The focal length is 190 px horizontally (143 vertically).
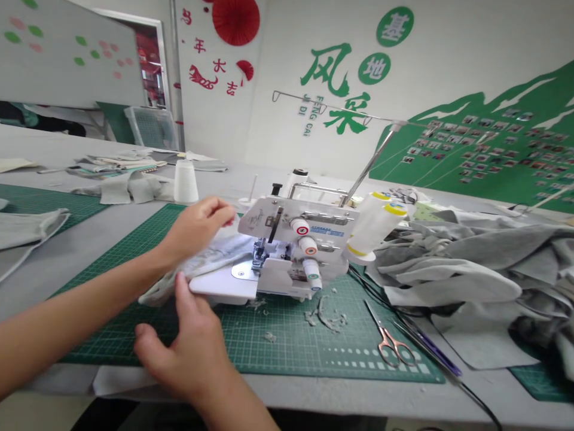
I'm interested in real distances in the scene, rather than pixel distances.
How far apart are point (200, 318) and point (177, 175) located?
49.7 cm

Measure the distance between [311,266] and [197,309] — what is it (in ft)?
0.536

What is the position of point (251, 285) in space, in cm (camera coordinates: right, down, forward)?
(-5.0, 12.7, 25.4)

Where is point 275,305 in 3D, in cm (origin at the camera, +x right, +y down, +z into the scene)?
(-2.2, 21.4, 33.6)

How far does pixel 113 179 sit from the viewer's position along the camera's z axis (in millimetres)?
541

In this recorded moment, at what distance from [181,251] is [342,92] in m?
3.082

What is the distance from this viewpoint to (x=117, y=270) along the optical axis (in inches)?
7.19

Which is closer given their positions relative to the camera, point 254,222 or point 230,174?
point 254,222

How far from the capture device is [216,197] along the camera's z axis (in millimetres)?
253

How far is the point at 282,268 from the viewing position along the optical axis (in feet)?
0.997

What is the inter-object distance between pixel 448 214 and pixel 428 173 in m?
3.778

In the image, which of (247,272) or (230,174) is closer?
(247,272)

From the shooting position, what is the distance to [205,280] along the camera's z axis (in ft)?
0.800

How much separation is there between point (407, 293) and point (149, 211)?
70.3 centimetres

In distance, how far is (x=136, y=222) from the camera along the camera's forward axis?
457mm

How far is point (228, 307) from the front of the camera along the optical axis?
1.020 feet

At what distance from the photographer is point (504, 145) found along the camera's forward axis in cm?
310.6

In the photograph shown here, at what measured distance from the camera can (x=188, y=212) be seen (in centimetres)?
21.8

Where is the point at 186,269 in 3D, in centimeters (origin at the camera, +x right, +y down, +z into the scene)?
(-14.2, 10.0, 25.1)

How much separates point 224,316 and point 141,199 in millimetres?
527
